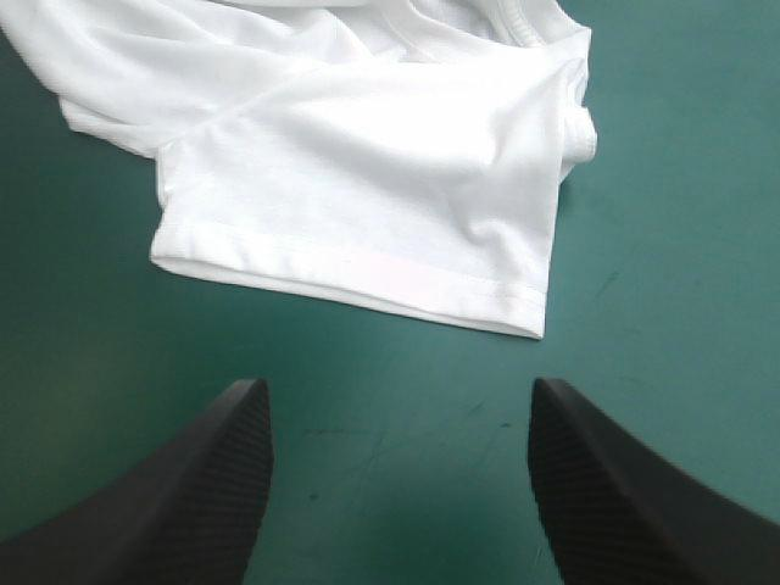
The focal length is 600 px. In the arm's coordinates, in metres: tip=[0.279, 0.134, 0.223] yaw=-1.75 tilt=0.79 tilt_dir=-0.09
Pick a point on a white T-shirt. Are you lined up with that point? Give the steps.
White T-shirt: at (367, 152)
Going straight down, the gripper lands at: (415, 479)
Error right in the picture ≈ -0.024 m
Error up in the picture ≈ 0.150 m
Picture right, in the arm's axes = (cos(yaw), sin(yaw)) = (cos(-1.75), sin(-1.75)) = (-0.178, -0.984)
Picture up, in the arm's axes = (-sin(yaw), cos(yaw)) = (0.984, -0.178)
Move = error right × picture right + error up × picture up = -0.024 × (-0.178, -0.984) + 0.150 × (0.984, -0.178) = (0.152, -0.003) m
New position = tip + move = (0.279, 0.134) + (0.152, -0.003) = (0.431, 0.131) m
Length of the move = √(0.152² + (-0.003)²) = 0.152 m
Lined up (within 0.02 m)? 0.152 ≥ 0.02, so no
